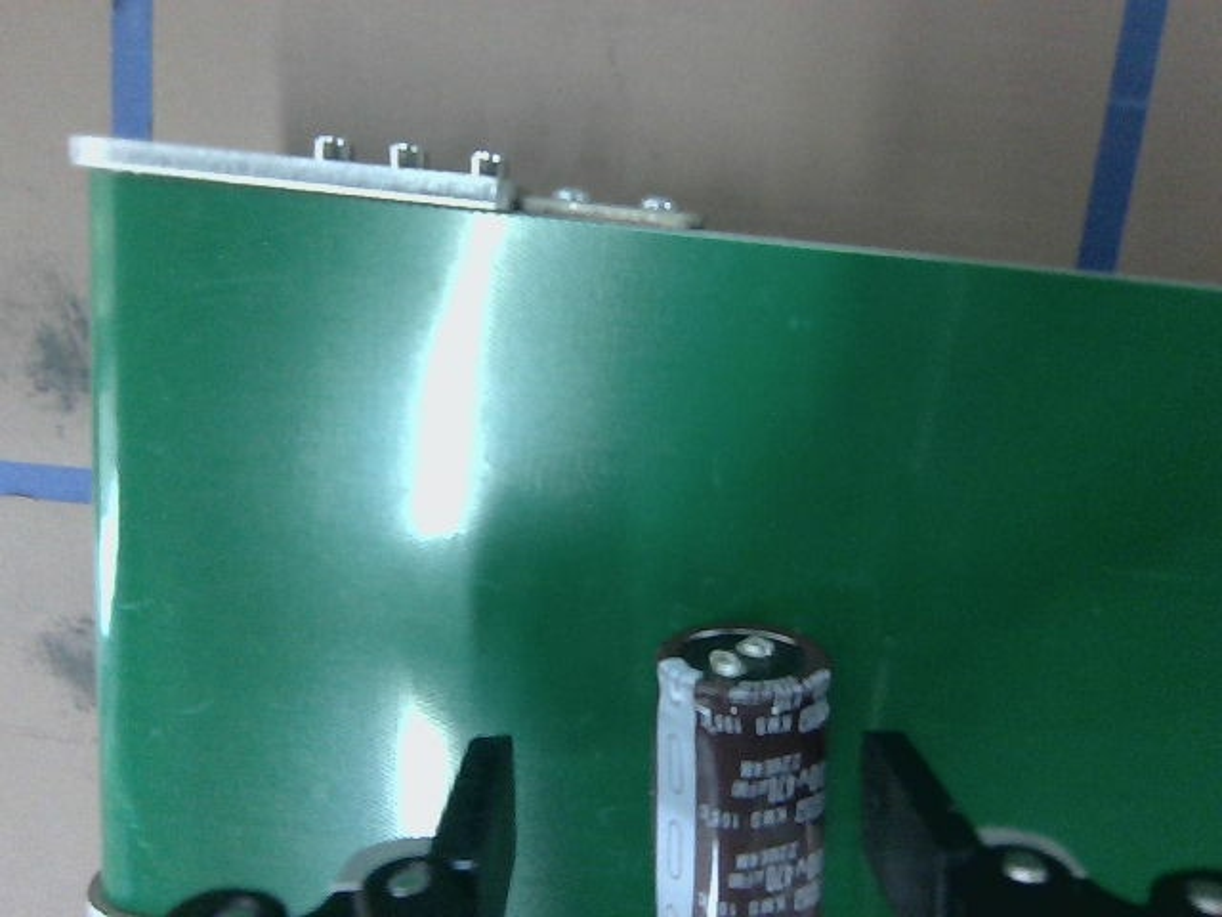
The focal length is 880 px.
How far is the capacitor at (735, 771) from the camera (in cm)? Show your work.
Physical size ≈ 3.0 cm
Edge pixels: (655, 770), (823, 774)
Size in pixels = √((823 − 655)² + (774 − 770)²) = 168 px
Distance from the camera = focal length × physical size / size in pixels = 880 × 3.0 / 168 = 15.7 cm
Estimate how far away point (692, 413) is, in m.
0.162
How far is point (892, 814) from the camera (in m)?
0.135
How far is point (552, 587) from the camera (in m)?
0.170
